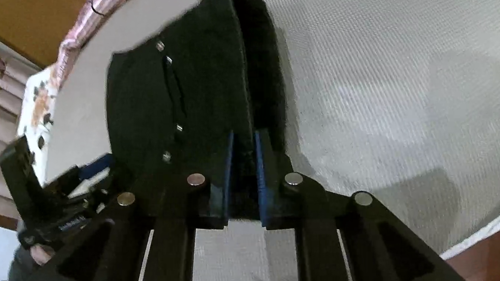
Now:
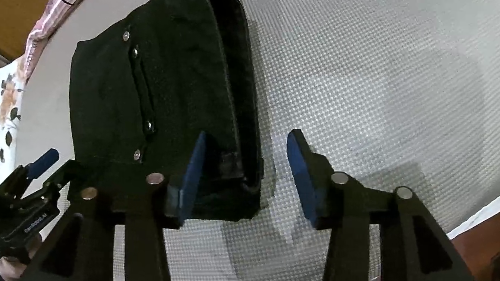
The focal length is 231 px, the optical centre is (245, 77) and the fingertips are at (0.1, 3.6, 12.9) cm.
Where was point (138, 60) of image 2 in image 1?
[171, 69]
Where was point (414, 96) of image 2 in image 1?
[439, 103]
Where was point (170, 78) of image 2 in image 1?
[200, 86]
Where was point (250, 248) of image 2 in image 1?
[283, 247]
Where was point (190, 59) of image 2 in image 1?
[219, 67]
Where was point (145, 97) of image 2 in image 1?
[177, 104]
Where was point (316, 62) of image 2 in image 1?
[342, 70]
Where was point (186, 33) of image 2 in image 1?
[214, 44]
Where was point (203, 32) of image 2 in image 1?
[230, 43]
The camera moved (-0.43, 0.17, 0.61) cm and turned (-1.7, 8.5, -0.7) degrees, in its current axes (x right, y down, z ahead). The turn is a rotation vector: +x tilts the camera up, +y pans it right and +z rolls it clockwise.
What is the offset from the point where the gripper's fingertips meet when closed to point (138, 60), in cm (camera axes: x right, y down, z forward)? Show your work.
Match in image 1: (171, 69)
Lens distortion: small
Without the rotation = (171, 69) rotated by (1.7, -8.5, 0.7) degrees = (131, 60)
Disparity in x = 131 - 138 = -7 px, too small to triangulate
Estimated depth ≈ 18.0 cm
Right of the camera ≈ -9.0 cm
Down from the camera ≈ -1.4 cm
From the fingertips = (right, down, depth) - fingertips = (-9.0, -1.4, 18.0) - (0.1, 3.6, 12.9) = (-9.1, -5.0, 5.1) cm
Between the fingers? no
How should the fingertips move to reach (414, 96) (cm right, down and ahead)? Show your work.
Match in image 1: (439, 103)
Lens distortion: too large to triangulate
Estimated depth ≈ 12.6 cm
Right of the camera ≈ 11.5 cm
Down from the camera ≈ 1.3 cm
From the fingertips = (right, down, depth) - fingertips = (11.5, 1.3, 12.6) - (0.1, 3.6, 12.9) = (11.4, -2.3, -0.3) cm
Between the fingers? no
